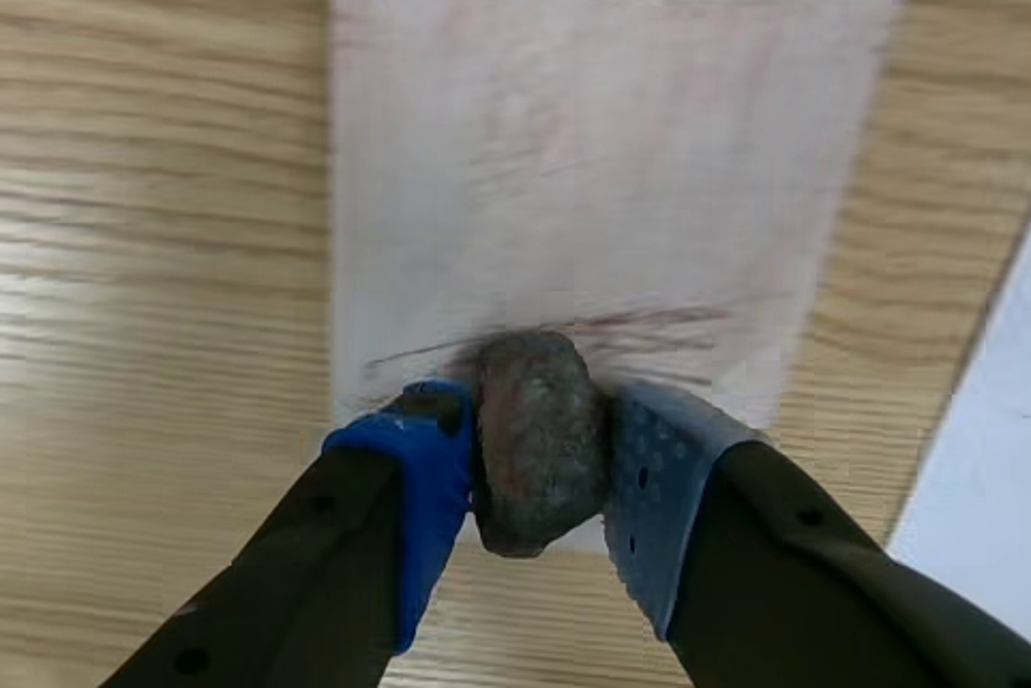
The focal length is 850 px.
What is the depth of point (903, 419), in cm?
12.7
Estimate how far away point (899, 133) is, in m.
0.11
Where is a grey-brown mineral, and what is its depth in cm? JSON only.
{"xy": [536, 431], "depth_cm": 12.8}
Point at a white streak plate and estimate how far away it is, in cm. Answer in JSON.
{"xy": [607, 159], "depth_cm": 9.8}
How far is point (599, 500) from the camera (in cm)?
13.5
